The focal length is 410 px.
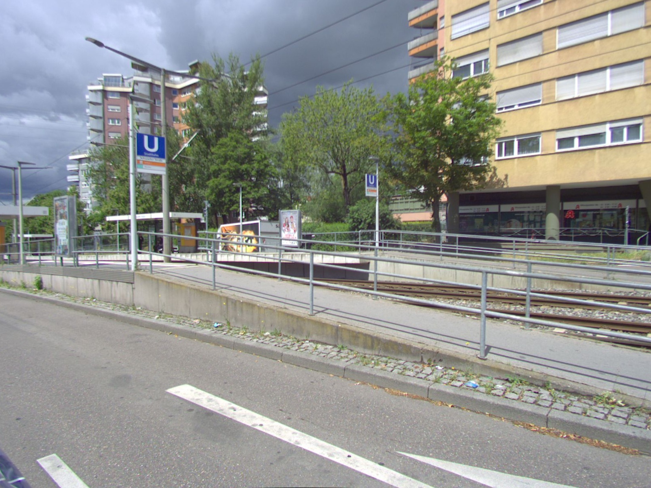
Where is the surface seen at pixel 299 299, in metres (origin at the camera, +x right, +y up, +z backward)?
(-0.45, -0.91, -6.78)

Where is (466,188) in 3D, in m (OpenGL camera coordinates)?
(8.05, 3.10, -23.82)

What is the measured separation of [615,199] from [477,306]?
68.9ft

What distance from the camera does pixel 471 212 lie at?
29.9 metres

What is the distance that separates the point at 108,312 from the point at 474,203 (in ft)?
87.2

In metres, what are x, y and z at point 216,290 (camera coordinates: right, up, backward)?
(-1.96, -0.82, -7.18)

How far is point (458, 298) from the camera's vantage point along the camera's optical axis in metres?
11.1

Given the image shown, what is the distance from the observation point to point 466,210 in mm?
30139

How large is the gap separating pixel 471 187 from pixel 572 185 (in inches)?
245

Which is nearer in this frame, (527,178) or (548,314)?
(548,314)

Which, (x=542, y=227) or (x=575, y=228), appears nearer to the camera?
(x=575, y=228)

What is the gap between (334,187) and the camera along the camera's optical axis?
44187 mm

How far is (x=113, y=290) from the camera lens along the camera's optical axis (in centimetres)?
981

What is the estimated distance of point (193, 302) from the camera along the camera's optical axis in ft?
24.6

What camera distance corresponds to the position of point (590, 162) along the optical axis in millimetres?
22300

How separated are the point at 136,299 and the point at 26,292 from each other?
7587 millimetres

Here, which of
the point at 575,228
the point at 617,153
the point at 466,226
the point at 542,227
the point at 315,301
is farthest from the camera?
the point at 466,226

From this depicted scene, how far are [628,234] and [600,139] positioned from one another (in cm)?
548

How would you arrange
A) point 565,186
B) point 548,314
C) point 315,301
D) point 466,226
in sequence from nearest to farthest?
1. point 315,301
2. point 548,314
3. point 565,186
4. point 466,226

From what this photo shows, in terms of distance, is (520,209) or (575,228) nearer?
(575,228)

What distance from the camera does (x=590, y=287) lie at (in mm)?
11724

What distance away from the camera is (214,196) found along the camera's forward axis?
1864 inches

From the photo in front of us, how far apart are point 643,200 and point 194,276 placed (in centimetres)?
2627
